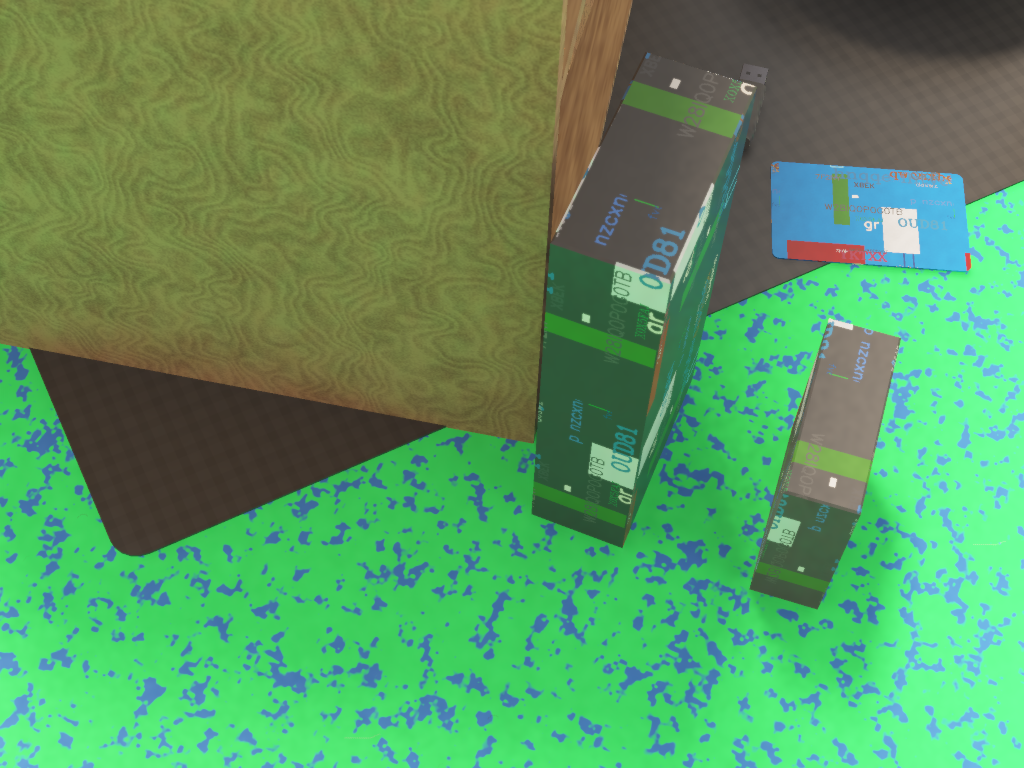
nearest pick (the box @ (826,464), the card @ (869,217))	The box
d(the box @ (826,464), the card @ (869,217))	19 centimeters
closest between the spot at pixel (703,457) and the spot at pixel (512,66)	The spot at pixel (512,66)
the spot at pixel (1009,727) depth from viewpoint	58 centimeters
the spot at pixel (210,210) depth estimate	54 centimeters
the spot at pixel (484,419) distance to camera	63 centimeters
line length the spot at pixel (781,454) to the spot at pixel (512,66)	24 centimeters
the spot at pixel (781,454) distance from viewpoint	63 centimeters
